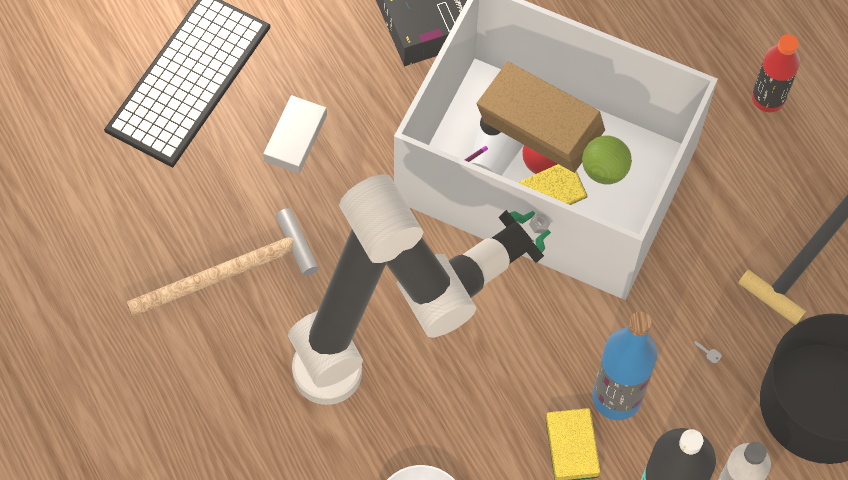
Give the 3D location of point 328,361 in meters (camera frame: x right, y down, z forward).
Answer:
(-0.139, 0.176, 2.773)

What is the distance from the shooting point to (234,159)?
3.07m

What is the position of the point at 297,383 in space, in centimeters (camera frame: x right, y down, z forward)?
(-19.0, 21.6, 287.7)

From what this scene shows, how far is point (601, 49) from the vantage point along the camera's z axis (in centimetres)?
295.0

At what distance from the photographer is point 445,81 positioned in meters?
3.00

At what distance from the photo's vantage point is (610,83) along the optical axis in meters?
3.03

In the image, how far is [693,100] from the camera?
2.96 meters

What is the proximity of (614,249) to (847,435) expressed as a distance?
45.6 cm

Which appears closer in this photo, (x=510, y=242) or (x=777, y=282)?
(x=510, y=242)

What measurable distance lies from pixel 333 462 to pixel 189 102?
65.0 centimetres

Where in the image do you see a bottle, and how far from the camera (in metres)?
[747,463], 2.714 metres

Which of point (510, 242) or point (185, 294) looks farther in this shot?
point (185, 294)

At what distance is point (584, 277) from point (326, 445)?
1.573 ft

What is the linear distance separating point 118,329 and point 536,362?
0.65 m

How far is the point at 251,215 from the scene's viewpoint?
302.7 centimetres

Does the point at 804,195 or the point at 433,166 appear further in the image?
the point at 804,195

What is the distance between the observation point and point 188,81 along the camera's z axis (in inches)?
122.49

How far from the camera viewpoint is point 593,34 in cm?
292.3
